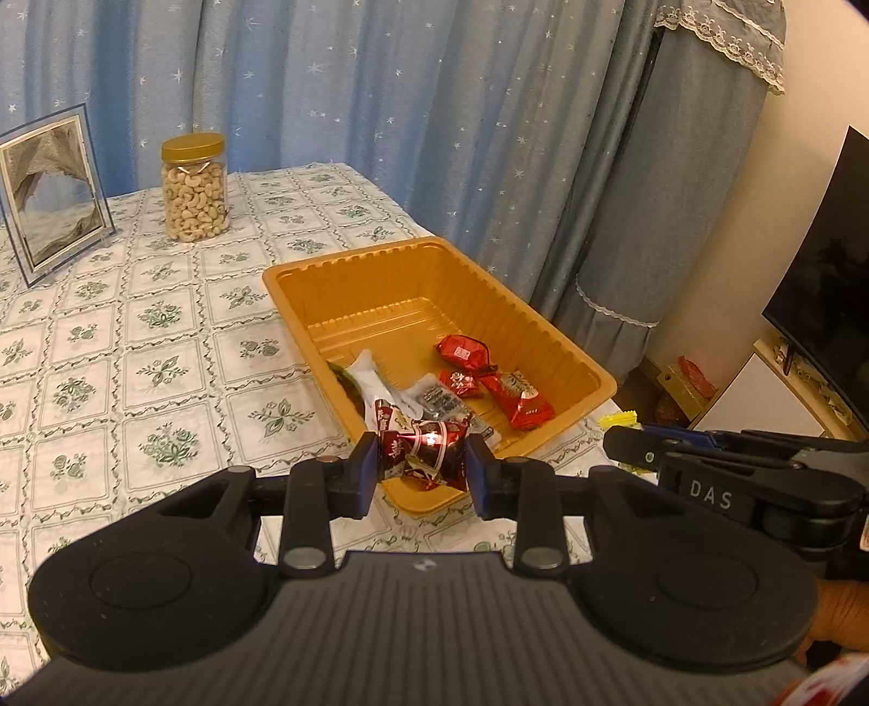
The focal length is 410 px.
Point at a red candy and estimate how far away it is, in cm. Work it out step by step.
Location: (523, 405)
Edge pixels: (501, 408), (532, 386)
Size in pixels = √((532 − 501)² + (408 − 386)²) = 38 px
Actual size ≈ 3.3 cm
Distance = focal length × actual size / size in pixels = 410 × 3.3 / 38 = 35.6 cm
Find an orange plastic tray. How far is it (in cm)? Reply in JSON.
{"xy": [390, 300], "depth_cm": 44.3}
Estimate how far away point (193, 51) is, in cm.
50.5
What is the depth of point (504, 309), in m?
0.385
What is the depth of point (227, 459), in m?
0.272
